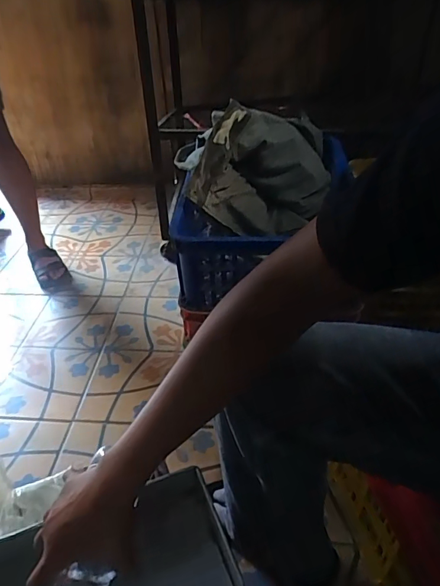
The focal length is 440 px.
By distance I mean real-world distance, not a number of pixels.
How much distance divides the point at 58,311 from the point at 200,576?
1.083m

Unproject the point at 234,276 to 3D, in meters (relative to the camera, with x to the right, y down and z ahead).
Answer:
(0.031, -0.036, 0.936)

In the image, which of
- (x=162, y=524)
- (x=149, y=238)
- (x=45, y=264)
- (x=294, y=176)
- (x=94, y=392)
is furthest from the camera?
(x=149, y=238)

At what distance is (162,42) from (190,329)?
91.8cm

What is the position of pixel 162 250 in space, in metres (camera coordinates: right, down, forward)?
(-0.211, -0.159, 1.611)

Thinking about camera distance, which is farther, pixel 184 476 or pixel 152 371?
pixel 152 371

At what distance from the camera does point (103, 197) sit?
2.141m

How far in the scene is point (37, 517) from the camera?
58.8cm

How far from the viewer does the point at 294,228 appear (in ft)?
3.535

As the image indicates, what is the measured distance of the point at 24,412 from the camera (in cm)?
112.3

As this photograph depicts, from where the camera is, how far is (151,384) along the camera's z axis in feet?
3.820

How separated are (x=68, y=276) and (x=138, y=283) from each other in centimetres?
27.4

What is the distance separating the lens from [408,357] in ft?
1.660

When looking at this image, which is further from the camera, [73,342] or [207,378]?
[73,342]

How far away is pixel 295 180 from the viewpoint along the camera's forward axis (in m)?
1.039

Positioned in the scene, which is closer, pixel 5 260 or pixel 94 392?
pixel 94 392

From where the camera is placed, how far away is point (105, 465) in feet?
1.375

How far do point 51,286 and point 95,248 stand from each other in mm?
272

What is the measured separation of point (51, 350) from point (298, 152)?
2.940ft

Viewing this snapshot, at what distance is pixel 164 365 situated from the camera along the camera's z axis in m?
1.229

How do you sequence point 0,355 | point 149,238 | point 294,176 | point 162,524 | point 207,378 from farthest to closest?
point 149,238 → point 0,355 → point 294,176 → point 162,524 → point 207,378

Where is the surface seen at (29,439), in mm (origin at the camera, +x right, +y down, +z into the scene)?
(-457, 353, 1046)

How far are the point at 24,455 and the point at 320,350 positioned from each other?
2.727 ft
